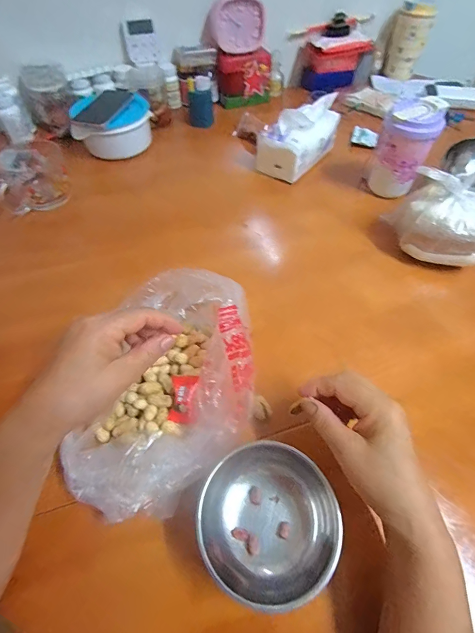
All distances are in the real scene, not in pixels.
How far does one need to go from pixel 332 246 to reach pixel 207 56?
635mm

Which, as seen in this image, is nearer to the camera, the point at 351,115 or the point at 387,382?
the point at 387,382

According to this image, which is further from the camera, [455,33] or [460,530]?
[455,33]

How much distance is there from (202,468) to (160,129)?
30.96 inches

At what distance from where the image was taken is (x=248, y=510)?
308 mm

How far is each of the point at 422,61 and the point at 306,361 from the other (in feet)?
3.978

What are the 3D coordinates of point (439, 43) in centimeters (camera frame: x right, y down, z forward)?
(63.3, -85.7, 102.1)

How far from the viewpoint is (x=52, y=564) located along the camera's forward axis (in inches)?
11.55

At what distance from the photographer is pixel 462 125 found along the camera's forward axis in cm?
78.5

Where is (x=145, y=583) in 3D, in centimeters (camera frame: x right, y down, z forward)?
(-8.0, 23.2, 28.3)

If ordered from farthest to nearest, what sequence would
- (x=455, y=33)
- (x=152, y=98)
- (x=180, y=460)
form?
(x=455, y=33)
(x=152, y=98)
(x=180, y=460)

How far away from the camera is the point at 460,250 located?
18.30 inches

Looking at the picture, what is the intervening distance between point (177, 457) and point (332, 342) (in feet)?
0.781

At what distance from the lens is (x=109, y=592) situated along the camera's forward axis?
282mm

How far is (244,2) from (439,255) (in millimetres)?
732

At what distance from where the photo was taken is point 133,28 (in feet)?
2.454

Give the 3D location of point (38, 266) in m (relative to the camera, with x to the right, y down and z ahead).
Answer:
(-0.328, -0.083, 0.537)

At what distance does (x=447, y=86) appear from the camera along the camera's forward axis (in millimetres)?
836

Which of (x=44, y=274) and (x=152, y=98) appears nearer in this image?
(x=44, y=274)

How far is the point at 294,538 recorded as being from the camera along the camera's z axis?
0.285m

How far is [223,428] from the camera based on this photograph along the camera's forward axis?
1.049 feet

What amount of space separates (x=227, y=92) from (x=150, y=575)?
1017mm

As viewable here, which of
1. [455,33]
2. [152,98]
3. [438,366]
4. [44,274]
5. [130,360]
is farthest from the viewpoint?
[455,33]
